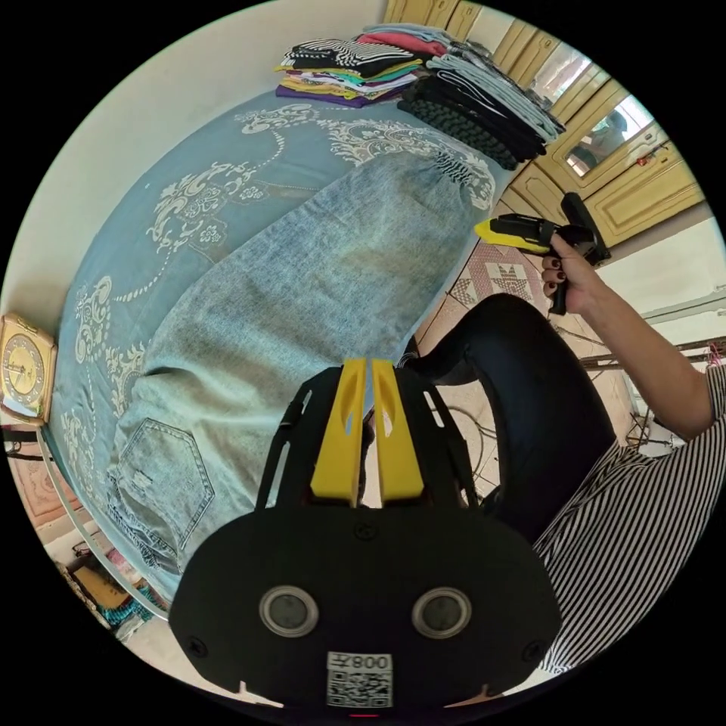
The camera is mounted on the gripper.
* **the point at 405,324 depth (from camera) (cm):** 29.4
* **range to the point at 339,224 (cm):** 30.6
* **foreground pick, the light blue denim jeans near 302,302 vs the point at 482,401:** light blue denim jeans near 302,302
